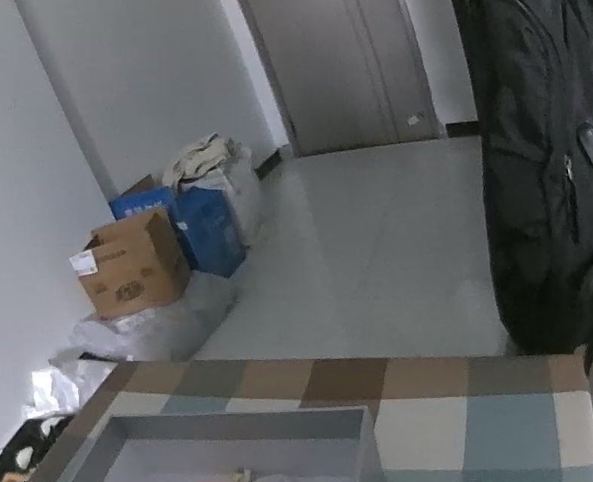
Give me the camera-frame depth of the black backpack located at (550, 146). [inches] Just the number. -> 14.2
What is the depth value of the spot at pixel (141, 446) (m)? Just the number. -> 0.292
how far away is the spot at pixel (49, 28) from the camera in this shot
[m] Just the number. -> 1.258
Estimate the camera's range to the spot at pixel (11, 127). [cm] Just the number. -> 109.9
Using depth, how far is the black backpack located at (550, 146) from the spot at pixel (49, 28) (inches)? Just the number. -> 58.3
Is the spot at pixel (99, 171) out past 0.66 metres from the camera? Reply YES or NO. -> YES.
